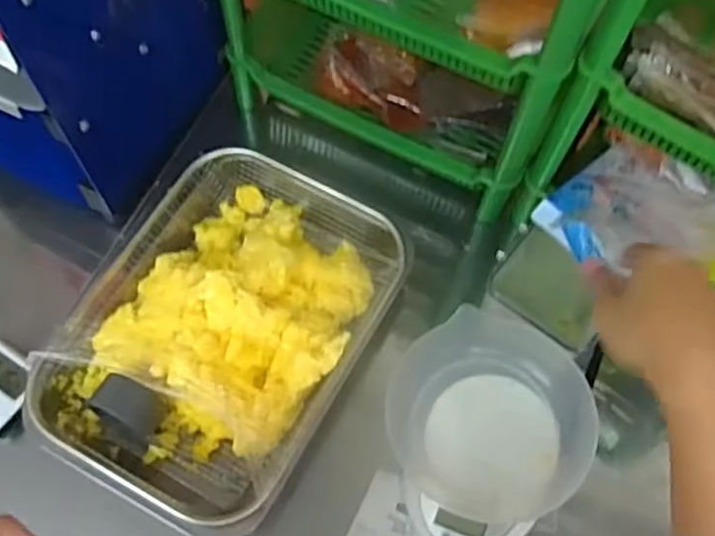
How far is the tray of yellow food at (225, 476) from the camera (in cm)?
57.8
